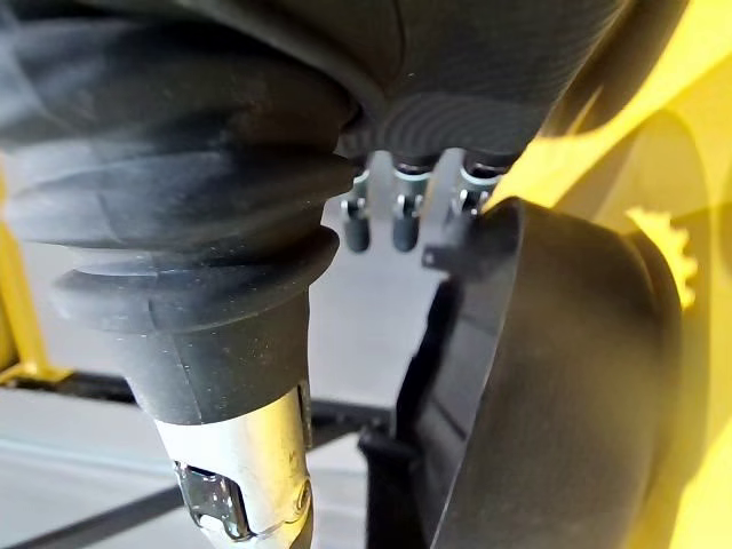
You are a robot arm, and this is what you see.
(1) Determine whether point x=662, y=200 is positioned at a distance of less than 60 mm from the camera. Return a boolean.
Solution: false
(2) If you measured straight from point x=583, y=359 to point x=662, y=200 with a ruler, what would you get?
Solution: ~71 mm
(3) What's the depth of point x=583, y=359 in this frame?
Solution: ~90 mm
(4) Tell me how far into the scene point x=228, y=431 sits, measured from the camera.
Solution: ~72 mm
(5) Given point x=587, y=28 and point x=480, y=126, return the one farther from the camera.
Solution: point x=480, y=126
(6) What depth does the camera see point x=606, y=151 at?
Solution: ~139 mm
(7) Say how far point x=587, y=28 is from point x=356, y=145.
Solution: ~48 mm
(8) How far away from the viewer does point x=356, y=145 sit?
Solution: ~85 mm
